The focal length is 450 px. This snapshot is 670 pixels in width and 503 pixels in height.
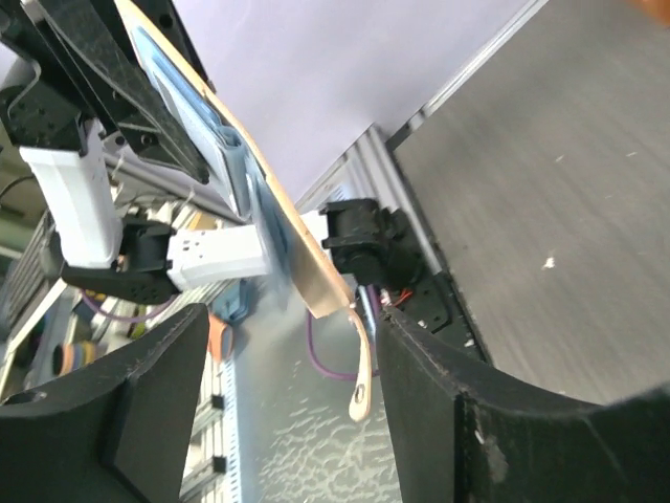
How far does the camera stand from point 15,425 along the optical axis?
46mm

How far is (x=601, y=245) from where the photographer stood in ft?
1.470

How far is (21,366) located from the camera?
3283 millimetres

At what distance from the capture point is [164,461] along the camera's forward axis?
100 mm

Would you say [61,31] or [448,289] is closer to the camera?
[61,31]

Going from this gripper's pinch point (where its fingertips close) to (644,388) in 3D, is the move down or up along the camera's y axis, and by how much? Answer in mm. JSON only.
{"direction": "down", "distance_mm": 91}

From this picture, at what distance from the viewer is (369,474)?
542 millimetres

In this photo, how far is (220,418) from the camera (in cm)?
83.2

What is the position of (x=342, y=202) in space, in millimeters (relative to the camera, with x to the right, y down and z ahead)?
(8, -57, 540)

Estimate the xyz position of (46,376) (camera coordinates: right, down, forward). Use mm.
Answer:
(-2112, 918, 3126)

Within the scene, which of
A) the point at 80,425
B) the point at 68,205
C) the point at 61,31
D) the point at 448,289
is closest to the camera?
the point at 80,425

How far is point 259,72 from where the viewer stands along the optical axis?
0.695 m

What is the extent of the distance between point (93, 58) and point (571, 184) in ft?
1.511

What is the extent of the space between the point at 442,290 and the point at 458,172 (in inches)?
6.57

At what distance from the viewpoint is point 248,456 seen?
0.727 m

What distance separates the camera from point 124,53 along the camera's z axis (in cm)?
22.1

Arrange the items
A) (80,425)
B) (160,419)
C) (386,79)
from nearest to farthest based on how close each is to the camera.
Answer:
(80,425), (160,419), (386,79)

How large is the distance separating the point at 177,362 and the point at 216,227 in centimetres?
79.7

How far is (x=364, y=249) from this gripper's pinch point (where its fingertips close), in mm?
367

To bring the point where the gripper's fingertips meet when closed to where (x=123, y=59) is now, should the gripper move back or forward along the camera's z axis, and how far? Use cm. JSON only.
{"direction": "forward", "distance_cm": 7.2}

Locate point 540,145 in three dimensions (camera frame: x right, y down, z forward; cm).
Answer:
(23.5, -12.2, 53.9)

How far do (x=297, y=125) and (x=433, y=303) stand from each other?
0.400 meters

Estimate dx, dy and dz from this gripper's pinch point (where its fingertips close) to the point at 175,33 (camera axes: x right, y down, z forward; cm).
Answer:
(-6.8, -13.4, 8.2)

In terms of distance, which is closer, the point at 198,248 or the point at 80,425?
the point at 80,425

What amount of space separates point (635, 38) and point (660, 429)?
1.942ft

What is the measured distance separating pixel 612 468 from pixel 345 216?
0.486 m

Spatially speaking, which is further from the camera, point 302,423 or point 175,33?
point 302,423
